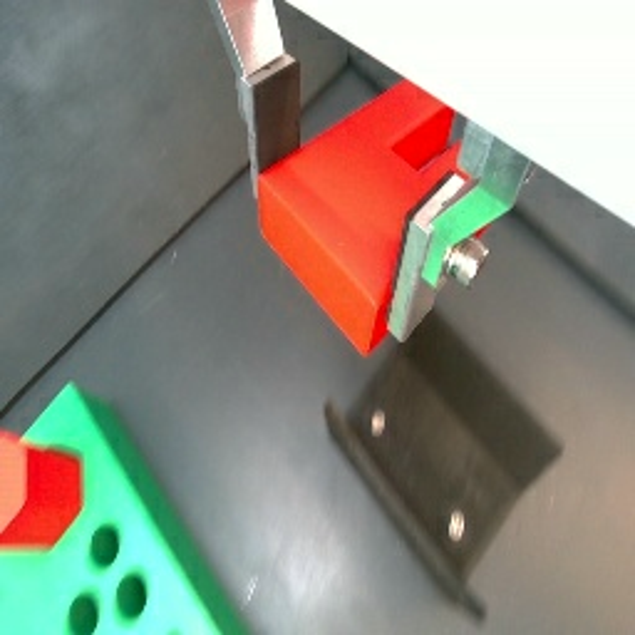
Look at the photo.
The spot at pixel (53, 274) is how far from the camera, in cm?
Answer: 33.8cm
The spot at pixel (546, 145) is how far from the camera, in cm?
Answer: 6.6cm
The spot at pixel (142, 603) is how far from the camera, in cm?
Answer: 27.3cm
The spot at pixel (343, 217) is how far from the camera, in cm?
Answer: 14.5cm
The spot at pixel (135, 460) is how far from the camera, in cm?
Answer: 30.5cm
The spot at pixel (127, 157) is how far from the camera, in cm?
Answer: 34.4cm
